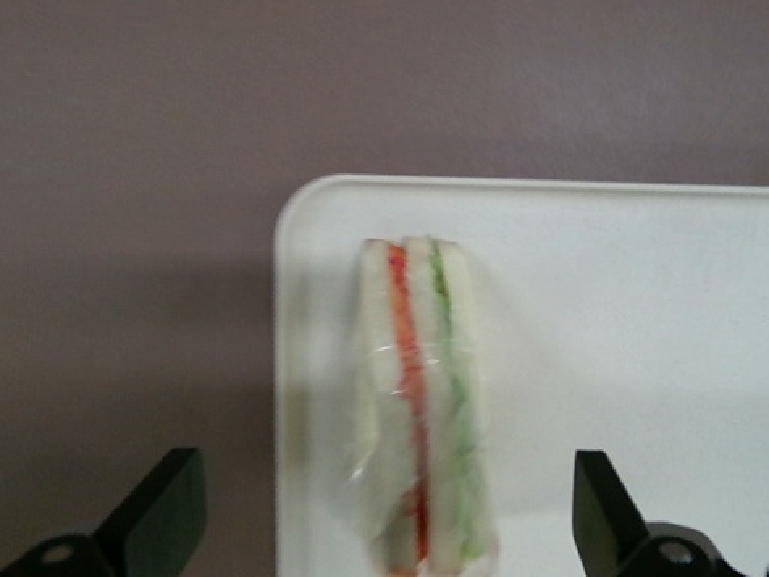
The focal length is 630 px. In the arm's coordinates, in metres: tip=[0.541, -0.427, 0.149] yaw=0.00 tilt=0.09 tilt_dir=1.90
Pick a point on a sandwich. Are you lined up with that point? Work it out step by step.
Sandwich: pixel (422, 393)
Going straight down, the gripper lands at: (416, 366)
Offset right in the picture ~ 0.002 m
Offset up in the picture ~ -0.009 m
Picture right, in the arm's axes = (cos(yaw), sin(yaw)) = (cos(0.00), sin(0.00)) = (1.000, 0.000)
Picture up, in the arm's axes = (-sin(yaw), cos(yaw)) = (0.000, 1.000)
Move = offset right * picture right + offset up * picture up = 0.002 * (1.000, 0.000) + (-0.009) * (0.000, 1.000) = (0.002, -0.009) m
Goal = tip + move = (0.541, -0.427) + (0.002, -0.009) = (0.543, -0.436) m
Distance to move = sqrt(0.002**2 + (-0.009)**2) = 0.009 m
Lined up (within 0.02 m)? 0.009 < 0.02, so yes
